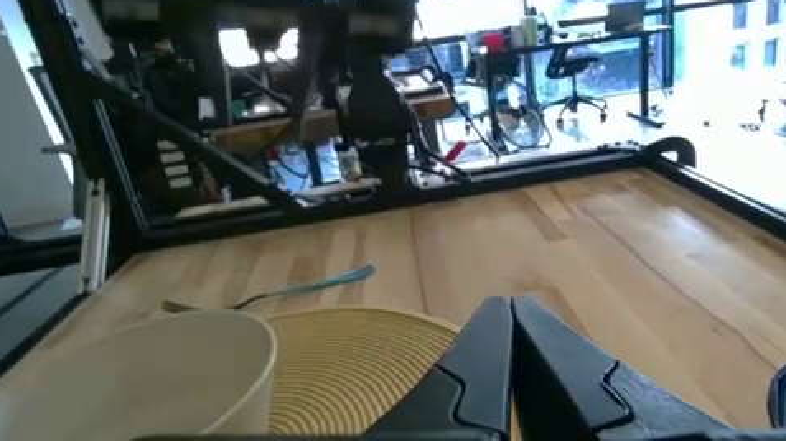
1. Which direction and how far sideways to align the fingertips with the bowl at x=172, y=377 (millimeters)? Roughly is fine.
left: 215 mm
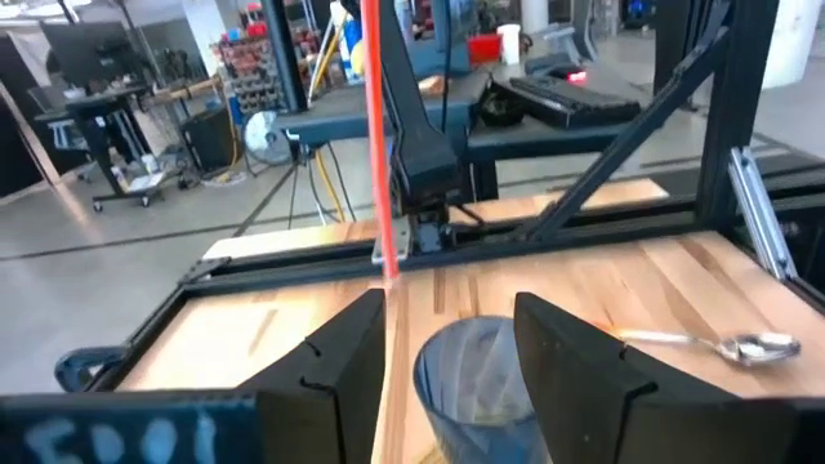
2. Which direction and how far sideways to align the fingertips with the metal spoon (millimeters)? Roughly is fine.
right: 272 mm
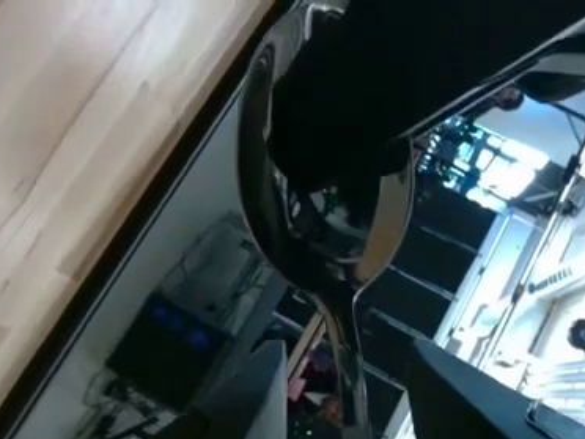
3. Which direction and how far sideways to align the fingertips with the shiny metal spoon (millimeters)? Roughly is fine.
left: 6 mm
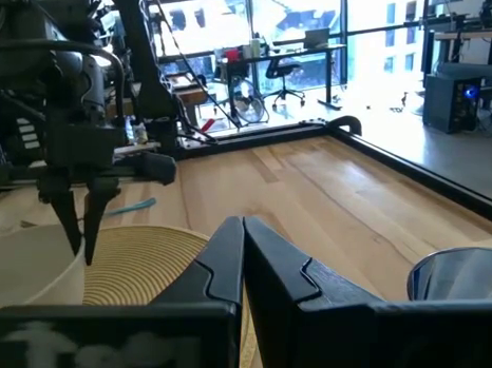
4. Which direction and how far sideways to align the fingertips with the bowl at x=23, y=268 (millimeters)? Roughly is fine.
left: 217 mm
